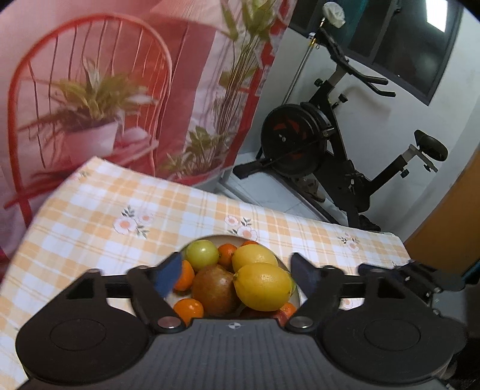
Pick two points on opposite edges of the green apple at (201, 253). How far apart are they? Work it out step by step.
True span: about 4.4 cm
Endpoints: (187, 260), (216, 247)
Apparent span = sqrt((216 - 187)^2 + (260 - 247)^2) = 32 px
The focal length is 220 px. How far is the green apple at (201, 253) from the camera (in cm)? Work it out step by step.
Distance = focal length * true span / apparent span = 220 * 4.4 / 32 = 30.3 cm
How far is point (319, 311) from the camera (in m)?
0.064
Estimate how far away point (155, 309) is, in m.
0.066
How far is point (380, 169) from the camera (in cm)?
122.3
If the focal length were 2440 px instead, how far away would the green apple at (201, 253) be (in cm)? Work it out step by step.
Distance = focal length * true span / apparent span = 2440 * 4.4 / 32 = 335.5 cm
